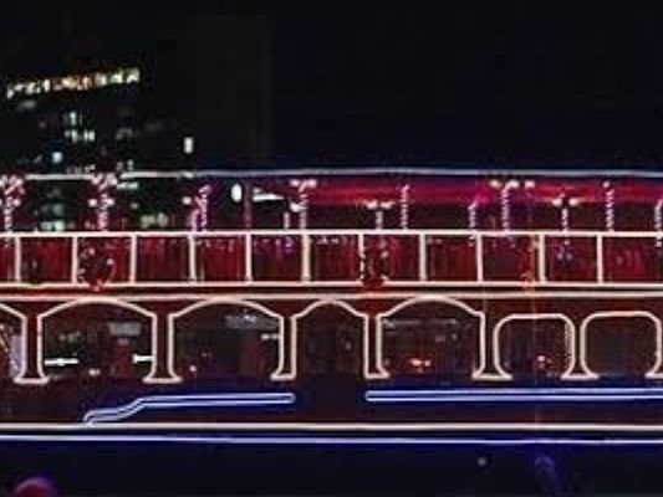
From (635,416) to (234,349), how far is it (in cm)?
479

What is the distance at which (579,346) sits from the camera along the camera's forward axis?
91.0 feet

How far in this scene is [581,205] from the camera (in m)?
28.8

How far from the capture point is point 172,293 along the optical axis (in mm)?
27326

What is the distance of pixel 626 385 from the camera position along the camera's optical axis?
90.4 ft

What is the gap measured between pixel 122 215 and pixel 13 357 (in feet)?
7.30

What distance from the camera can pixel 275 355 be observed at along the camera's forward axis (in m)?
27.9

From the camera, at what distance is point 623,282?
2750 cm

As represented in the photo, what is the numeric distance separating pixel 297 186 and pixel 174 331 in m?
2.23

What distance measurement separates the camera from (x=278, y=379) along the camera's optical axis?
27675 millimetres

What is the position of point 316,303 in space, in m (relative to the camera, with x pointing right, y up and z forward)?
(-0.17, -0.64, 27.43)

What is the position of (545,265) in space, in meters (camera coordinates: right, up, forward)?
(2.50, -0.20, 27.49)

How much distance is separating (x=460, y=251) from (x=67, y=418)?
4.97 m

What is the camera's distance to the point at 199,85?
43091 millimetres

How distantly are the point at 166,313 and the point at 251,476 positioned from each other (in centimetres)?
216

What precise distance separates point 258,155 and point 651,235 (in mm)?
11915

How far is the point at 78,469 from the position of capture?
90.0ft

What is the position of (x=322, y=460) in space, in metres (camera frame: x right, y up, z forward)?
(-0.10, -2.46, 27.37)
